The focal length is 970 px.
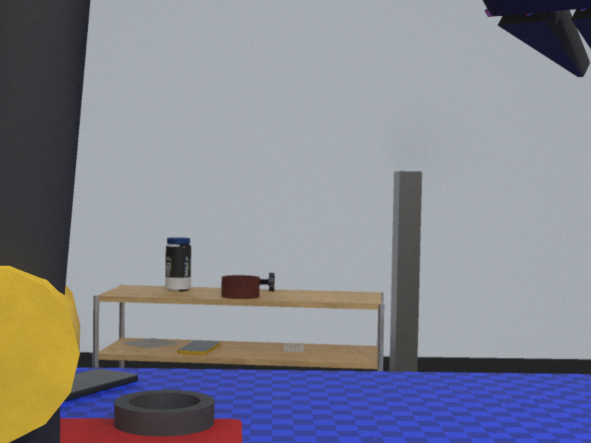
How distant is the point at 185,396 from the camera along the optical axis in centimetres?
106.2

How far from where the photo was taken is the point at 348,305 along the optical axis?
7.447 ft

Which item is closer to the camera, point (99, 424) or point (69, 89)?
point (69, 89)

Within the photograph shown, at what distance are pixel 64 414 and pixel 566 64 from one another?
0.71 metres

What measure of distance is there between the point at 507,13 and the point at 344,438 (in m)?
0.55

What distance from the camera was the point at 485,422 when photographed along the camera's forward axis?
3.471 ft

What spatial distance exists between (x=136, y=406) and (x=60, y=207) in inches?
23.25

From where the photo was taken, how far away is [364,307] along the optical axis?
7.437 feet

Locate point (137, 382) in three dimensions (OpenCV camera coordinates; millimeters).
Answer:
(-201, 205, 1233)

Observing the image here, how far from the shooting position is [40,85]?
0.48 metres

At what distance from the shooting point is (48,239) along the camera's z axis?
1.612 feet

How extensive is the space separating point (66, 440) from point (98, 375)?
27.4cm

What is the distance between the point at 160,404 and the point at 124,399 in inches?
1.99

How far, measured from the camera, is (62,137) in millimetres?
493

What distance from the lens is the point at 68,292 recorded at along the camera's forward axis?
1.789ft

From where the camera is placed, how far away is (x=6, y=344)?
0.47 m

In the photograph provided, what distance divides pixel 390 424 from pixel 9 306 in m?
0.65

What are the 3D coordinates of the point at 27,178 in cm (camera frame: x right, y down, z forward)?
(-13.3, -2.1, 48.0)

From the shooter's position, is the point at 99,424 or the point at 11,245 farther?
the point at 99,424

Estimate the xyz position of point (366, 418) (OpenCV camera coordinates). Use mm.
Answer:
(78, 217, 1068)
